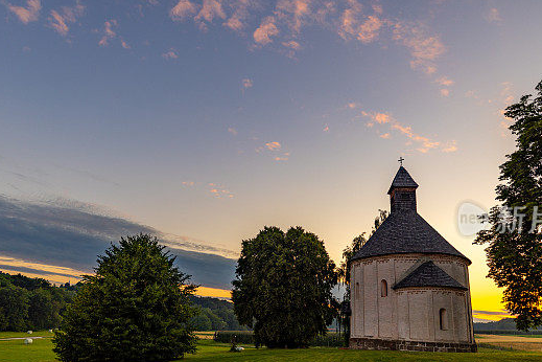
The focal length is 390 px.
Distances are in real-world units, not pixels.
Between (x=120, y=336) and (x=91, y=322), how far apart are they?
3466 millimetres

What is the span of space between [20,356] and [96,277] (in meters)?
27.6

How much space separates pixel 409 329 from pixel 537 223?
15.5 m

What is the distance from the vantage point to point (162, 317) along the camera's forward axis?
40034 millimetres

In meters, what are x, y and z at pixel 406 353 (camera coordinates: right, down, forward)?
(12.81, 16.36, 35.19)

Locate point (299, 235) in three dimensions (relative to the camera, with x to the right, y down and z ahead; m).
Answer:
(4.19, 8.50, 57.62)

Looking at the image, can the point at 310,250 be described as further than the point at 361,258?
Yes

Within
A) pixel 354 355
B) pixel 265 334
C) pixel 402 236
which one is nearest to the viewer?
pixel 354 355

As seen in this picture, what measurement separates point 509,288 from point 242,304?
114 feet

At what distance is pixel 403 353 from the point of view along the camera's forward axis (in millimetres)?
35073

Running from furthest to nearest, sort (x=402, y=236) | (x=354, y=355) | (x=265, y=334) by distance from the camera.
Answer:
1. (x=265, y=334)
2. (x=402, y=236)
3. (x=354, y=355)

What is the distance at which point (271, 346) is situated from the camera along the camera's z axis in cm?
5650

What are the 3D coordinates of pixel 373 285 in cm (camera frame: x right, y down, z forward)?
(1183, 1222, 4391)

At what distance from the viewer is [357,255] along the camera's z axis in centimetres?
4712

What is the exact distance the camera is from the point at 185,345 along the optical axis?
40868 mm

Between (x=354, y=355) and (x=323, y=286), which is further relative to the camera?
(x=323, y=286)

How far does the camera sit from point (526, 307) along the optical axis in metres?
35.4

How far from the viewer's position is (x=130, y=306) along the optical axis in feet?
125

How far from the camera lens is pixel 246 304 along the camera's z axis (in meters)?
55.8

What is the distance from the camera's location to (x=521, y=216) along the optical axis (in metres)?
36.6

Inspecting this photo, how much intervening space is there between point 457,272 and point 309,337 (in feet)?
74.8

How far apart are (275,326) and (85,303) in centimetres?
2496

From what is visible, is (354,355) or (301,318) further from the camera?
(301,318)
